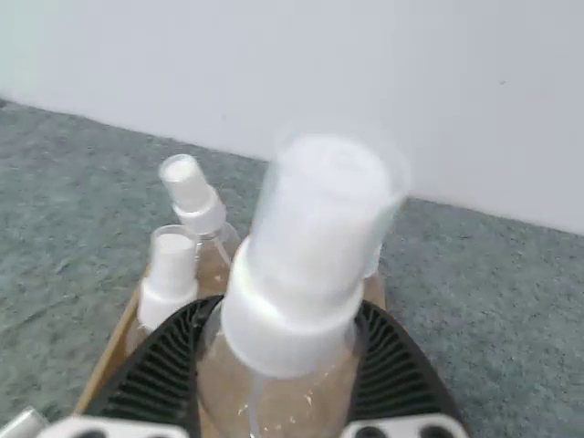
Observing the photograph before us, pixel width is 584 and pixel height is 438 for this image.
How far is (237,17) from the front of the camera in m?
0.326

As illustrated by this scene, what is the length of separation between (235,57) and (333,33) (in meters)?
0.086

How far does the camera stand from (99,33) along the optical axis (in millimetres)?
361

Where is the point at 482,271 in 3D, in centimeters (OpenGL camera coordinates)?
(14.9, -4.2, -33.7)

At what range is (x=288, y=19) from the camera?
317 mm

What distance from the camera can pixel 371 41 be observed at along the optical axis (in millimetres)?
314

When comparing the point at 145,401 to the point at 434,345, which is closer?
the point at 145,401

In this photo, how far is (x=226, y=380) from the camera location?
100 millimetres

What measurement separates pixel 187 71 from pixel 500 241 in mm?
314

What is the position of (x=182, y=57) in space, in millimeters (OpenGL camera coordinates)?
(-103, 142, -359)

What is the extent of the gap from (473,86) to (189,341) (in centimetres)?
30.4

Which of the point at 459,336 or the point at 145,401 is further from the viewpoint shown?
the point at 459,336

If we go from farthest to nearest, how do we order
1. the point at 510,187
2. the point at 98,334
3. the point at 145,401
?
the point at 510,187
the point at 98,334
the point at 145,401

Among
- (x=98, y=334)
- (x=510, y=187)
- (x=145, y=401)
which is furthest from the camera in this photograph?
(x=510, y=187)

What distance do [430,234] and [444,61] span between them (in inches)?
5.55

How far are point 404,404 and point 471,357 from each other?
0.755 ft

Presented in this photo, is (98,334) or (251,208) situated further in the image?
(251,208)

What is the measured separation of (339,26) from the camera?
312mm

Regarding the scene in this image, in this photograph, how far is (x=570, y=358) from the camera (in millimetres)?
292

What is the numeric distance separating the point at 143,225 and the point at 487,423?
288 millimetres

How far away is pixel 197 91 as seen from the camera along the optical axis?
1.238 ft

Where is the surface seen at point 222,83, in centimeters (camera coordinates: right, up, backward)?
(-6.9, 12.1, -36.7)

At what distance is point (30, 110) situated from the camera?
423 mm
